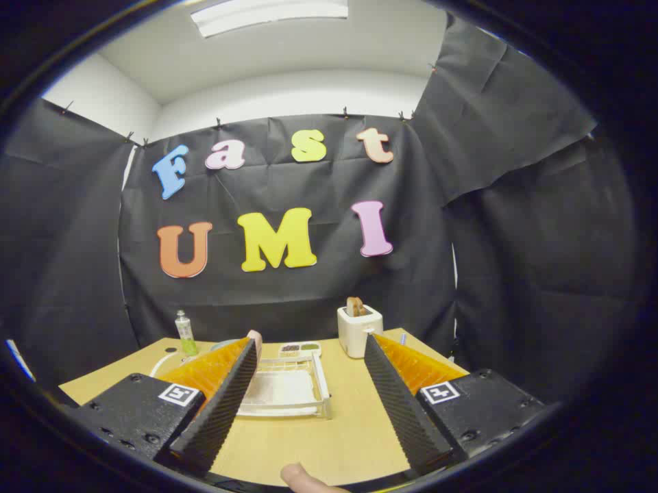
Input: Please determine how far apart the green bottle at (186, 333) and the point at (260, 244) are.
a. 26.6 centimetres b. 56.4 centimetres c. 12.5 centimetres d. 5.9 centimetres
Output: b.
Input: Give the depth of the small divided condiment tray at (300, 348) relative to the camera.
a. 145.8 centimetres b. 36.9 centimetres c. 73.4 centimetres d. 289.8 centimetres
Output: c.
Input: What depth would a depth sensor at the camera report for the green bottle at (186, 333)?
a. 63.5 centimetres b. 96.3 centimetres
Output: a.
